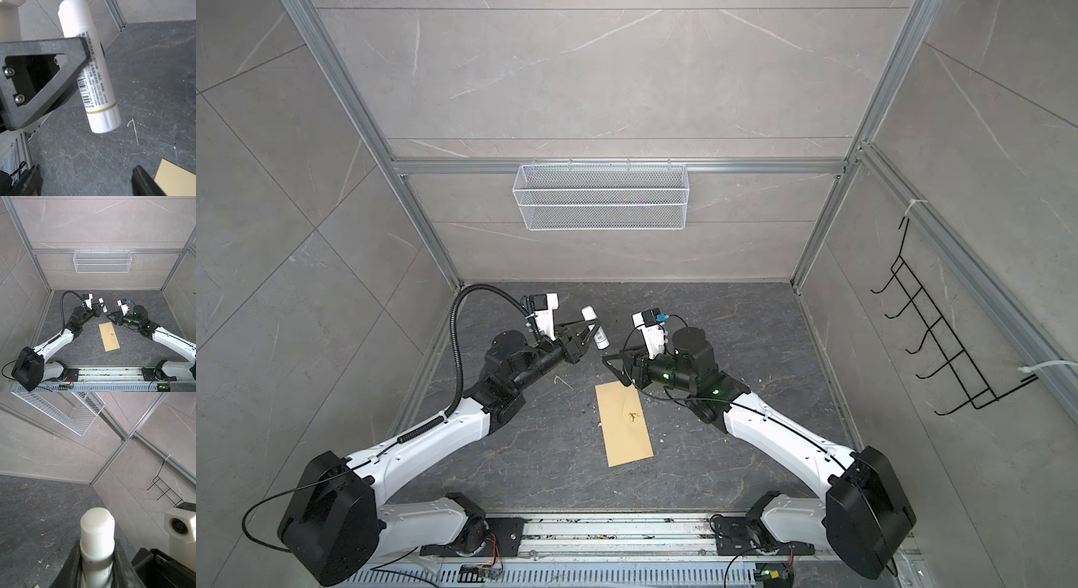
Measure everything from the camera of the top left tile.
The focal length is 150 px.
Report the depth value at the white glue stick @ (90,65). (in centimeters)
Around 10.0 cm
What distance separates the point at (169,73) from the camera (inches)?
Around 16.8 in
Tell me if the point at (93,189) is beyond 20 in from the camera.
No
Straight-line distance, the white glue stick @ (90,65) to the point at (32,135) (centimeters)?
Around 63.2 cm
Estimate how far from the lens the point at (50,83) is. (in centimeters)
Around 10.2 cm
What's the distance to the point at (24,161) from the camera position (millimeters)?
Around 553 mm
